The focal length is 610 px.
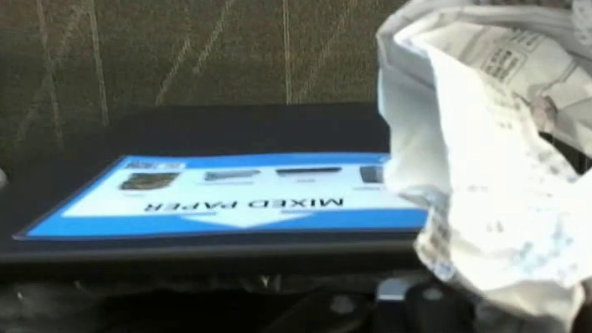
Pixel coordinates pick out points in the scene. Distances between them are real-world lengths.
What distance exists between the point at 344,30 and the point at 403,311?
877 millimetres

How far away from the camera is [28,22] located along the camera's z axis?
995 mm

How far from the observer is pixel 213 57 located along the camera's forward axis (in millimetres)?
993

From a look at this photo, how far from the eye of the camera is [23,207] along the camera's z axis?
0.483 meters

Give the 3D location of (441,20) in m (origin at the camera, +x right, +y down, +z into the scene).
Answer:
(0.032, -0.032, 0.134)

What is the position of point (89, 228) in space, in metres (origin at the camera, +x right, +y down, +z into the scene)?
(-0.139, 0.043, 0.433)

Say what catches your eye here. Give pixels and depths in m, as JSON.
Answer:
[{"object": "crumpled white printed-paper wad", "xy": [518, 205], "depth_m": 0.119}, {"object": "dark cabinet-front bin", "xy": [175, 258], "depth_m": 0.392}]

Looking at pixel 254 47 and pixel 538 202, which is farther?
pixel 254 47

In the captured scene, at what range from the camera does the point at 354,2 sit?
0.944 meters

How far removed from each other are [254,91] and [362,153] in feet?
1.410

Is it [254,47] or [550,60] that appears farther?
[254,47]

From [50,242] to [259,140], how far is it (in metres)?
0.318

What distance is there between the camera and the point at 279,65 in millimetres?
990

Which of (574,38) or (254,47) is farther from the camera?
(254,47)

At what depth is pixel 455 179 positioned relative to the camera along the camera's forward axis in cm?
11.8

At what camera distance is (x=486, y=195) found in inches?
4.65

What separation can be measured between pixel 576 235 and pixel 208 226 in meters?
0.331

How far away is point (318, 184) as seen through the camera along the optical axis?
0.512 metres
